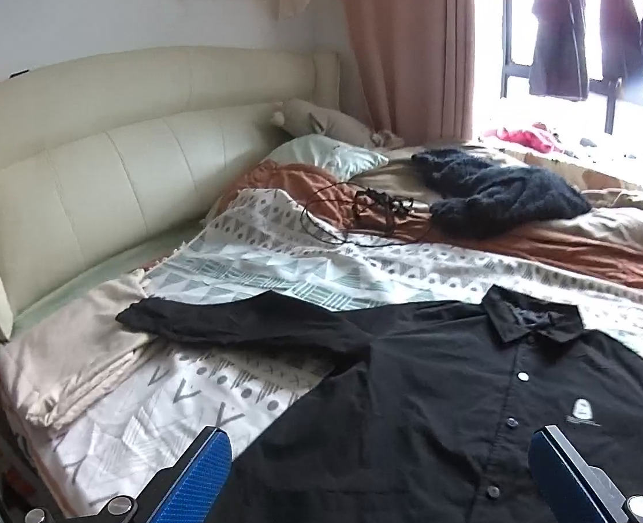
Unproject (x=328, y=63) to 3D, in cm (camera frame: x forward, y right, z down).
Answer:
(165.8, -0.5, -103.5)

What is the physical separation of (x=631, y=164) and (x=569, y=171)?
22.25 inches

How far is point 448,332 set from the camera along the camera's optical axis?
1.693ft

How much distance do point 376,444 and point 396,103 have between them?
1.621 meters

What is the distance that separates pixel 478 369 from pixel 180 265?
0.731m

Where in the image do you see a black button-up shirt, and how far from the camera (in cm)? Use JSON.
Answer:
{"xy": [432, 450], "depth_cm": 32.5}

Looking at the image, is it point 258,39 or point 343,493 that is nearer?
point 343,493

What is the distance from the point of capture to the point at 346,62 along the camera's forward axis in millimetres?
1662

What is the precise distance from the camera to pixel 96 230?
862mm

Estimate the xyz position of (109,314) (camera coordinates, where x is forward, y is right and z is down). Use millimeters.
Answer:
(608, -421, 82)

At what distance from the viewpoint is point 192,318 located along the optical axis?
0.577 meters

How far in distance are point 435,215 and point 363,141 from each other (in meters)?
0.741

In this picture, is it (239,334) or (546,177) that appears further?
(546,177)

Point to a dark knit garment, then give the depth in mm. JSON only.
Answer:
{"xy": [501, 196], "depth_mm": 864}

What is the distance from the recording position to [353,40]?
1.563 metres

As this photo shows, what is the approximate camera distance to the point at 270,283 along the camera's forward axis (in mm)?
743

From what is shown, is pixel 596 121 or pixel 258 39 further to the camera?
pixel 596 121

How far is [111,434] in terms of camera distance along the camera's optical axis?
36.5 cm

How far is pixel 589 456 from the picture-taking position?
268 mm
